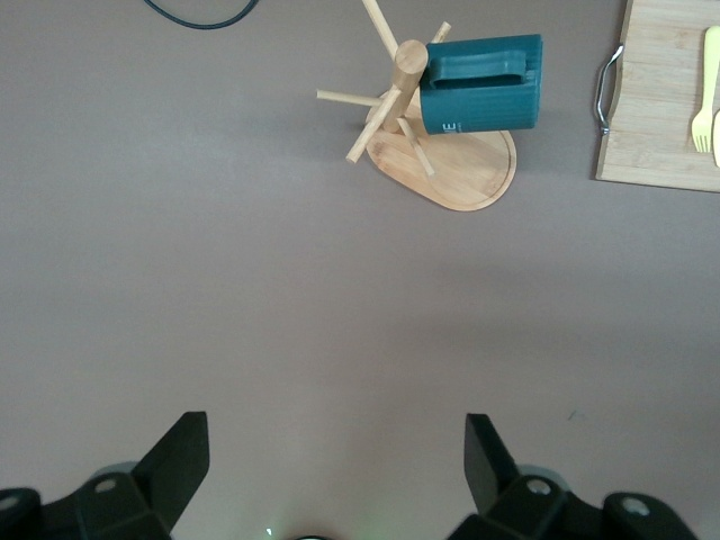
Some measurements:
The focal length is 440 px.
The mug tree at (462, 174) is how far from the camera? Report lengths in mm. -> 607 millimeters
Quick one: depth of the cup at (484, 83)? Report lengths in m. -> 0.349 meters
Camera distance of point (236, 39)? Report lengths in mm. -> 588 millimeters
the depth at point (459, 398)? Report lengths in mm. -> 671 millimeters
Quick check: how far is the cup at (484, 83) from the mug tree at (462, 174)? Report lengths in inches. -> 10.3 inches
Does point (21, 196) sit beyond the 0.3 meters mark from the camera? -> yes
